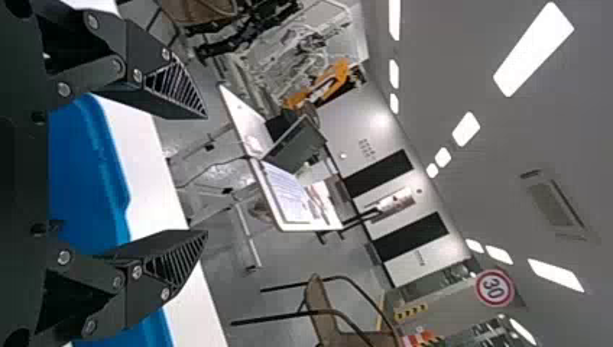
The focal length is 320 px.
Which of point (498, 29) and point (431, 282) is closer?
point (498, 29)

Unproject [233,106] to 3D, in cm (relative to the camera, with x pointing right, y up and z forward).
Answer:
(-29.7, 25.1, 119.7)

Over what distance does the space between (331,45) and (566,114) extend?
4.921 metres

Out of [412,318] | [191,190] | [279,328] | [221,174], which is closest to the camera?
[191,190]

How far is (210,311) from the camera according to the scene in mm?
426

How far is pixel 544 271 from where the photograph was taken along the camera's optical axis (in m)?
4.580

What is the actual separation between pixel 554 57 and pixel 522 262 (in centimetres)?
414.6

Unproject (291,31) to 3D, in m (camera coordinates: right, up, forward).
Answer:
(-0.328, 2.293, 5.089)

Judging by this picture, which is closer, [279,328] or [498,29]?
[279,328]

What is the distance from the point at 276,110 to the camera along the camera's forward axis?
18.503 feet

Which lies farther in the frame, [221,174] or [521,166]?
[521,166]

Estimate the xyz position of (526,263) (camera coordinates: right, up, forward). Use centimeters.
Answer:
(360.6, -154.0, 521.0)

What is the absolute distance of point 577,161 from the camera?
2.816 m

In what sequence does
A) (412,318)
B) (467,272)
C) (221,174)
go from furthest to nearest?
(467,272)
(412,318)
(221,174)

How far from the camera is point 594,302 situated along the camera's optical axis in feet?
12.262

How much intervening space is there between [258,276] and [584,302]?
14.162 ft

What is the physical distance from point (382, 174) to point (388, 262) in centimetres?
242.5

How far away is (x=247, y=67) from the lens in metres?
4.893

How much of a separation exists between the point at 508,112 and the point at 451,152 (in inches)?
102.41

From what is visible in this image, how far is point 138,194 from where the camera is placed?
0.405 meters

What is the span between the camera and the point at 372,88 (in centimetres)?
813.9

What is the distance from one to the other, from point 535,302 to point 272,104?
5.977 m

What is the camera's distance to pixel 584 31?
6.954 feet
